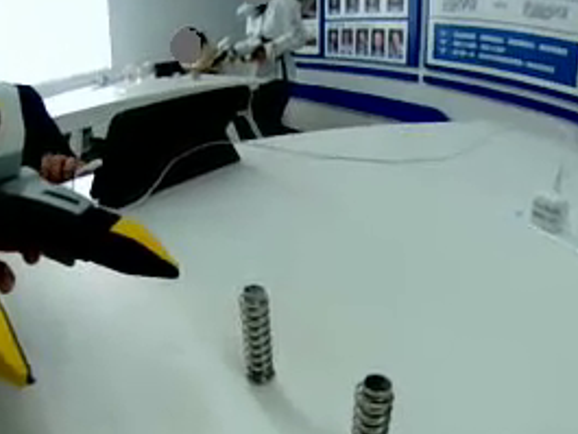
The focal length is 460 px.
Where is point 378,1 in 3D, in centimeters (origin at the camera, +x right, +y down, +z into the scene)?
(59.8, -159.5, 302.0)

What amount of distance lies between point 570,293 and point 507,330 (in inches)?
3.91

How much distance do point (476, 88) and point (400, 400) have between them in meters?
2.633

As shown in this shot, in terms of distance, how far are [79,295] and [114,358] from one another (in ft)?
0.336

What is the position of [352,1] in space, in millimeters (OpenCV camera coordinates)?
(449, -1702, 3260)

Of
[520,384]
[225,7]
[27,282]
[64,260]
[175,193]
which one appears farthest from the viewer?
[225,7]

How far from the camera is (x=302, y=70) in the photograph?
13.425 feet

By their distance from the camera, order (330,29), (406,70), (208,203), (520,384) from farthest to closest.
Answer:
(330,29)
(406,70)
(208,203)
(520,384)

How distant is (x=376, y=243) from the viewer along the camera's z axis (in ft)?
1.365

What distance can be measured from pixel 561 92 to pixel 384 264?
7.171 ft

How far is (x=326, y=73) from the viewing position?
3.785m

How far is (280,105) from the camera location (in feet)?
7.872

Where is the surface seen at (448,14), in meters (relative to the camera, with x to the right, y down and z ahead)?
(0.922, -1.303, 2.521)

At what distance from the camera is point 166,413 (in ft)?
0.736

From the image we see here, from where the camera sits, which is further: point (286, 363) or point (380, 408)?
point (286, 363)

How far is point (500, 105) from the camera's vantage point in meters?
2.371

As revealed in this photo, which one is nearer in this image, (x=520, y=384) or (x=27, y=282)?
(x=520, y=384)

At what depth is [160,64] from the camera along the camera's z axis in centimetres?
333.1

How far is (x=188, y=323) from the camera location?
30.3 centimetres

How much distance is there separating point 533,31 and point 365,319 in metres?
2.390

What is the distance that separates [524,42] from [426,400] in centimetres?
246.5

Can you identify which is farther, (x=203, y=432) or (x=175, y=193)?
(x=175, y=193)

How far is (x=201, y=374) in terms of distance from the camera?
0.254 metres
